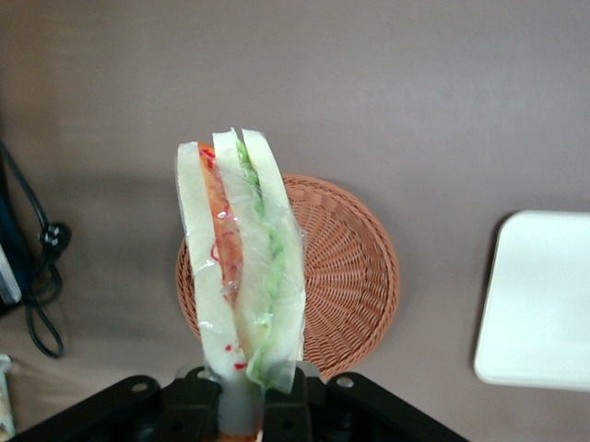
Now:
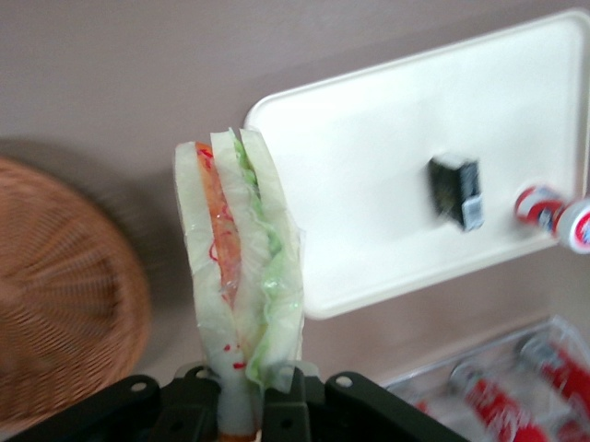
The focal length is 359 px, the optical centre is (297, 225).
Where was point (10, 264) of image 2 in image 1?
hidden
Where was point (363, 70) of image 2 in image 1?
out of view
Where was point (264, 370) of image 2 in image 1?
moved
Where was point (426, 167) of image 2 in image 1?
out of view
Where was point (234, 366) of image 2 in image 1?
moved
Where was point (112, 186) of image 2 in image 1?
[389, 231]
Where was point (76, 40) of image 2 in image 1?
[419, 136]
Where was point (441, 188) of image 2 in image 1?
out of view
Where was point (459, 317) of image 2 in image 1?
out of view
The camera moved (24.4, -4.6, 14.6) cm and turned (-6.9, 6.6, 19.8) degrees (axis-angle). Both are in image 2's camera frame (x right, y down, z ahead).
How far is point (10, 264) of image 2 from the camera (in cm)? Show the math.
In image 1: hidden, so can't triangulate
Depth by eye ≈ 36.1 cm
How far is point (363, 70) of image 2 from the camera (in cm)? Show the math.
In image 1: out of view, so can't triangulate
Depth by eye ≈ 35.8 cm
